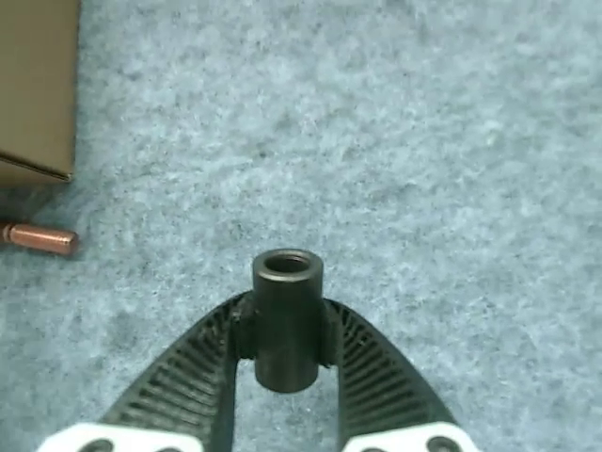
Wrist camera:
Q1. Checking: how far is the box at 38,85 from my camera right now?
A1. around 167 millimetres

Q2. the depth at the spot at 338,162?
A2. around 158 millimetres

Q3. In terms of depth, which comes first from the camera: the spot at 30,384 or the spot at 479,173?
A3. the spot at 479,173

